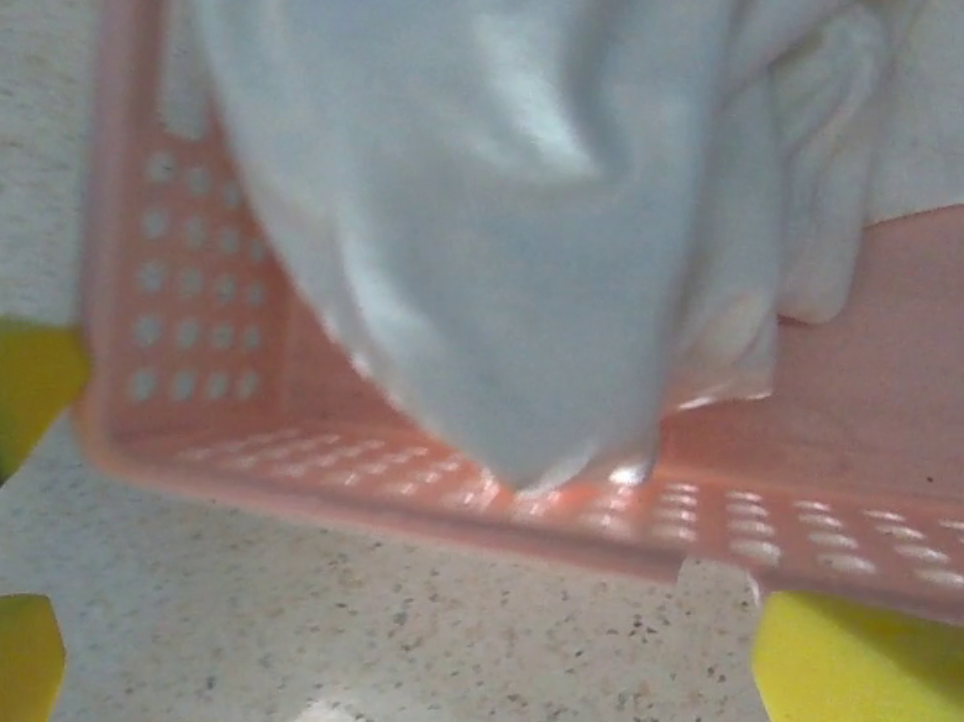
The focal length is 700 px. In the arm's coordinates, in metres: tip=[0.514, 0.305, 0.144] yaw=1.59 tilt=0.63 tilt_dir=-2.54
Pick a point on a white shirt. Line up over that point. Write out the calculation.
White shirt: at (499, 201)
Spot straight below the gripper: (503, 550)
Offset right in the picture ≈ 0.000 m
Offset up in the picture ≈ 0.072 m
Picture right, in the arm's axes = (cos(yaw), sin(yaw)) = (cos(1.59), sin(1.59)) = (-0.019, 1.000)
Picture up, in the arm's axes = (-sin(yaw), cos(yaw)) = (-1.000, -0.019)
Move = offset right * picture right + offset up * picture up = 0.000 * (-0.019, 1.000) + 0.072 * (-1.000, -0.019) = (-0.072, -0.001) m
Target = tip + move = (0.514, 0.305) + (-0.072, -0.001) = (0.442, 0.304) m
Length of the move = sqrt((-0.072)^2 + (-0.001)^2) = 0.072 m
Lined up already (within 0.02 m)? 0.072 >= 0.02, so no
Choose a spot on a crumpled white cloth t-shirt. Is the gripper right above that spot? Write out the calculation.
Crumpled white cloth t-shirt: at (499, 165)
Spot straight below the gripper: (503, 550)
Offset right in the picture ≈ 0.002 m
Offset up in the picture ≈ 0.079 m
Picture right, in the arm's axes = (cos(yaw), sin(yaw)) = (cos(1.59), sin(1.59)) = (-0.019, 1.000)
Picture up, in the arm's axes = (-sin(yaw), cos(yaw)) = (-1.000, -0.019)
Move = offset right * picture right + offset up * picture up = 0.002 * (-0.019, 1.000) + 0.079 * (-1.000, -0.019) = (-0.079, 0.000) m
Target = tip + move = (0.514, 0.305) + (-0.079, 0.000) = (0.435, 0.305) m
Length of the move = sqrt((-0.079)^2 + 0.000^2) = 0.079 m
Lined up (within 0.02 m)? 0.079 >= 0.02, so no
